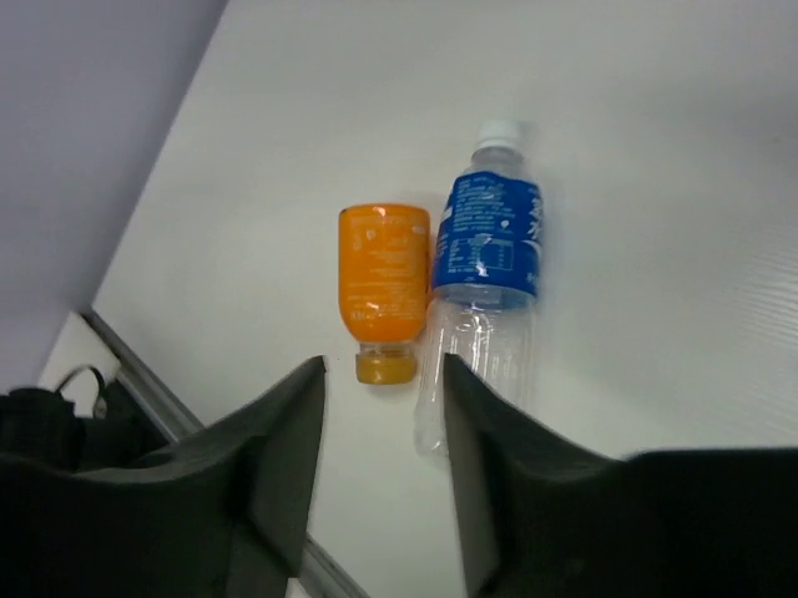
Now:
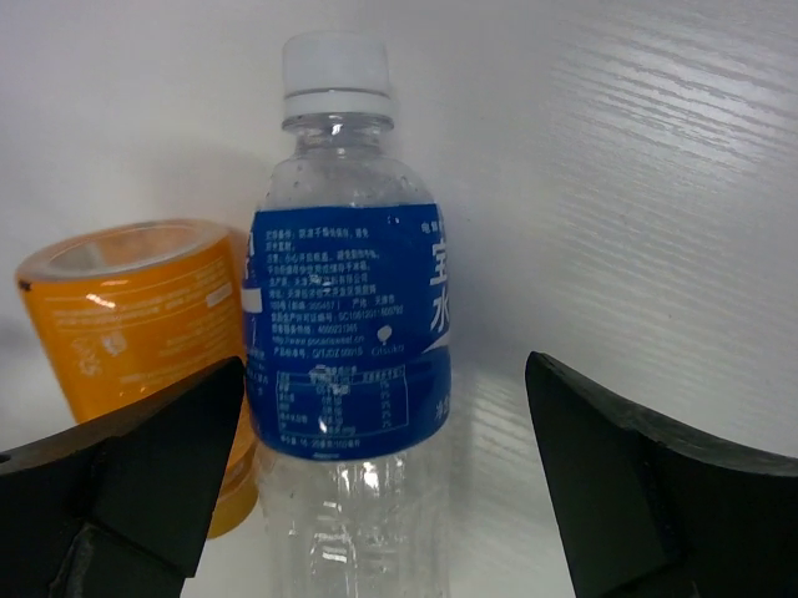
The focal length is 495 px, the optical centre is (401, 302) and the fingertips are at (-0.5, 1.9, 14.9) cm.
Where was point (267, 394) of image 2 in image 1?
[445, 252]
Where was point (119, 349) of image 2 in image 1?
[371, 236]
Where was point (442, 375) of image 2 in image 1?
[532, 260]
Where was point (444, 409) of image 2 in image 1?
[532, 280]
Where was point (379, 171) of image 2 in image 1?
[512, 169]
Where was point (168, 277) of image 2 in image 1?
[402, 210]
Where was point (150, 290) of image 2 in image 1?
[393, 213]
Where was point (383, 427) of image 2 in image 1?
[498, 266]
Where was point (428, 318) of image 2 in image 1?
[527, 227]
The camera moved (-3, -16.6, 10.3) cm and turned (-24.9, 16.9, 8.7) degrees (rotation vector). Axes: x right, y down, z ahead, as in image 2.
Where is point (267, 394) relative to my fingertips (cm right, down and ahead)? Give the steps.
Same point in image 1: (445, 252)
Lens distortion: small
With the camera's turn undone = (445, 252) rotated by (24.9, -16.9, -8.7) degrees = (262, 8)
Disparity in y = 8 - 394 = -386 px
Pixels from centre = 8 - 302 = -294 px
Depth = (focal length × move down - pixels from centre × move ahead) / disparity = (495 × (-16.6) - (-294) × 10.3) / (-386) = (-8217 - (-3028.2)) / (-386) = -5188.8 / (-386) = 13.4 cm
Right of the camera = (x - centre x) × depth / focal length = (267 - 401) × 13.4 / 495 = -3.6 cm
Down from the camera = (y - centre y) × depth / focal length = (394 - 302) × 13.4 / 495 = 2.5 cm
Offset = (right, down, depth) - fingertips = (-3.6, 2.5, 13.4) - (-0.5, 1.9, 14.9) = (-3.1, 0.6, -1.5) cm
Between the fingers? maybe
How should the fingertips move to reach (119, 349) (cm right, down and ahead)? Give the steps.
Same point in image 1: (371, 236)
Lens distortion: small
With the camera's turn undone = (371, 236) rotated by (24.9, -16.9, -8.7) degrees = (163, -9)
Disparity in y = -9 - 349 = -358 px
Pixels from centre = -9 - 302 = -311 px
Depth = (focal length × move down - pixels from centre × move ahead) / disparity = (495 × (-16.6) - (-311) × 10.3) / (-358) = (-8217 - (-3203.3)) / (-358) = -5013.7 / (-358) = 14.0 cm
Right of the camera = (x - centre x) × depth / focal length = (119 - 401) × 14.0 / 495 = -8.0 cm
Down from the camera = (y - centre y) × depth / focal length = (349 - 302) × 14.0 / 495 = 1.3 cm
Offset = (right, down, depth) - fingertips = (-8.0, 1.3, 14.0) - (-0.5, 1.9, 14.9) = (-7.5, -0.6, -0.9) cm
Between the fingers? no
